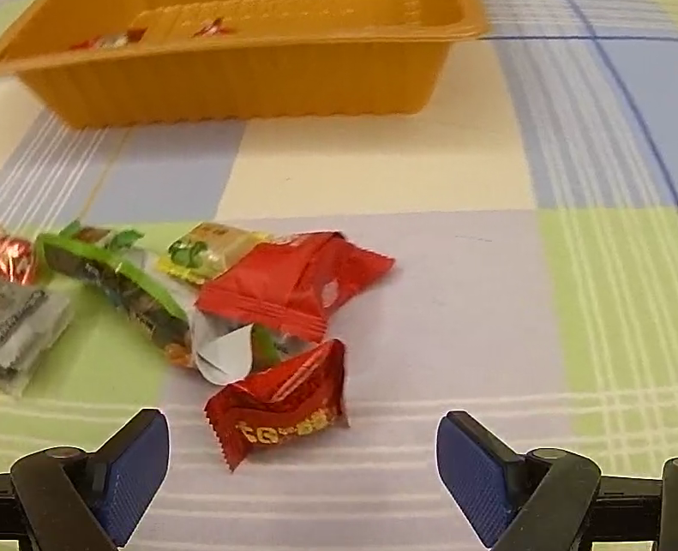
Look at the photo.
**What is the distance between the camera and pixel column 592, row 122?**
About 12.7 inches

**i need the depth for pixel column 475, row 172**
About 11.8 inches

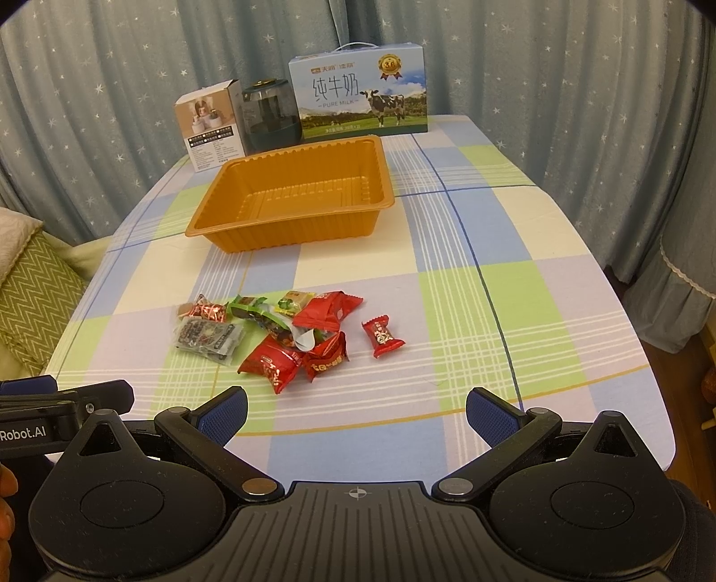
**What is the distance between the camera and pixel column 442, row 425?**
About 10.3 inches

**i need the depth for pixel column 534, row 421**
About 3.1 inches

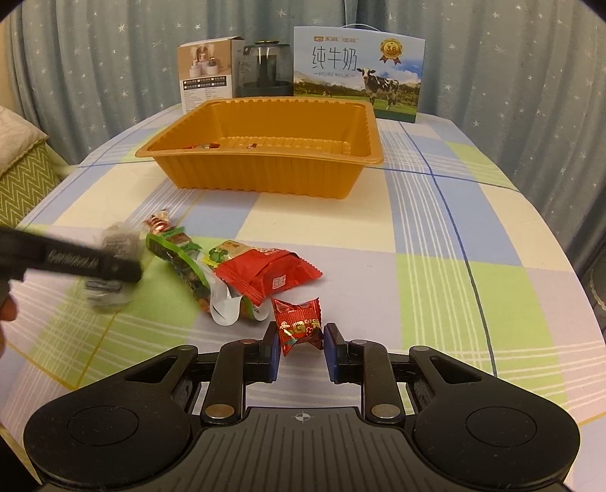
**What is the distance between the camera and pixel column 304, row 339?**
About 5.4 inches

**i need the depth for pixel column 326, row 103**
About 14.9 inches

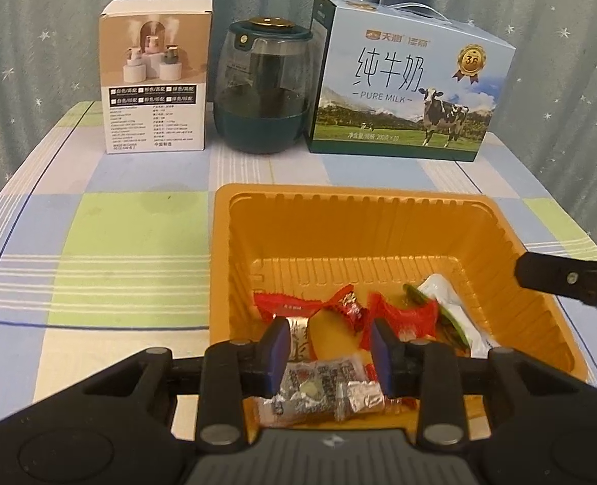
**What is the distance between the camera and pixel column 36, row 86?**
About 22.2 inches

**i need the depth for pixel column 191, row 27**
About 14.4 inches

